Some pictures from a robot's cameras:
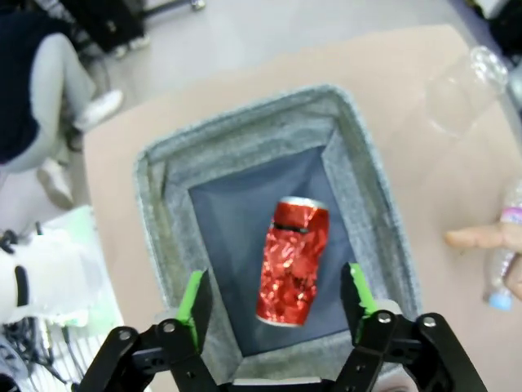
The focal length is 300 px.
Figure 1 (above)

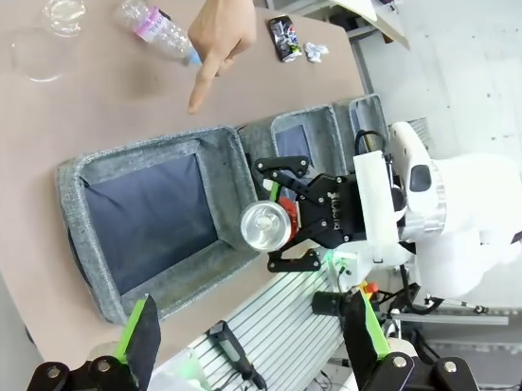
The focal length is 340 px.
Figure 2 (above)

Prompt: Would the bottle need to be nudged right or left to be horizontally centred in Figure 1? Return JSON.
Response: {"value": "left"}

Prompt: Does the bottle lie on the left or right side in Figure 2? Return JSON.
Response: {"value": "left"}

